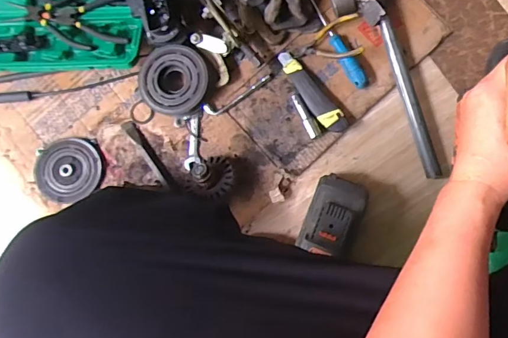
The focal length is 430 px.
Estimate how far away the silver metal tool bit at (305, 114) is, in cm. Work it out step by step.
Opposite edges: (292, 94), (318, 137)
Physical span parallel to the image plane ≈ 8.0 cm
Apparent span = √((318 - 292)² + (137 - 94)²) = 50 px
Distance = focal length · physical span / apparent span = 430 · 8.0 / 50 = 68.8 cm
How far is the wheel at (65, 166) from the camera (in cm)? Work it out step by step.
Opposite edges: (33, 170), (106, 170)
Physical span parallel to the image plane ≈ 11.5 cm
Apparent span = 106 - 33 = 73 px
Distance = focal length · physical span / apparent span = 430 · 11.5 / 73 = 67.7 cm
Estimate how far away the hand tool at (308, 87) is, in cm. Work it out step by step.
Opposite edges: (280, 53), (341, 131)
Physical span parallel to the image plane ≈ 16.0 cm
Apparent span = √((341 - 280)² + (131 - 53)²) = 99 px
Distance = focal length · physical span / apparent span = 430 · 16.0 / 99 = 69.5 cm
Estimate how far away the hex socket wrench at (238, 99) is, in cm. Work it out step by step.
Opposite edges: (203, 112), (273, 78)
Physical span parallel to the image plane ≈ 12.5 cm
Apparent span = √((273 - 203)² + (112 - 78)²) = 78 px
Distance = focal length · physical span / apparent span = 430 · 12.5 / 78 = 68.9 cm
